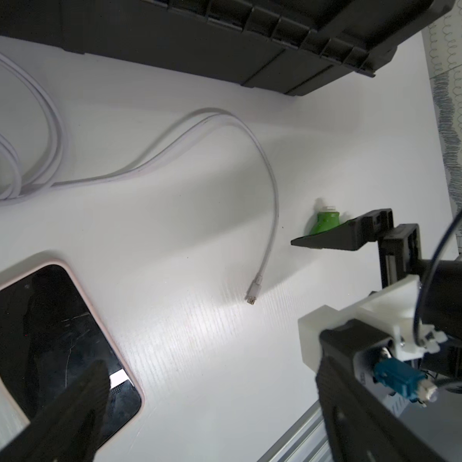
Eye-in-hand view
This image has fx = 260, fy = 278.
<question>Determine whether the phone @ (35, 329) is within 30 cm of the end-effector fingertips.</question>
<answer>Yes.</answer>
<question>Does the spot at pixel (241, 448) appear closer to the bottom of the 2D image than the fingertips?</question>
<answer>Yes.</answer>
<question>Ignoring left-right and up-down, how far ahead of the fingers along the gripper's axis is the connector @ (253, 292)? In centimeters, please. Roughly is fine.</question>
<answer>About 17 cm.</answer>
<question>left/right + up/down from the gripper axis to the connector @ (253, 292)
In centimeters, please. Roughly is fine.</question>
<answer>5 cm to the right, 11 cm down.</answer>
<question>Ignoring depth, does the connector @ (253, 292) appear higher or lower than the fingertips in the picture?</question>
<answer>Higher.</answer>
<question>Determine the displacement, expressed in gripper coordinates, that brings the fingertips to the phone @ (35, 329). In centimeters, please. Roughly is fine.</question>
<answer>14 cm to the left, 7 cm down, 8 cm forward.</answer>
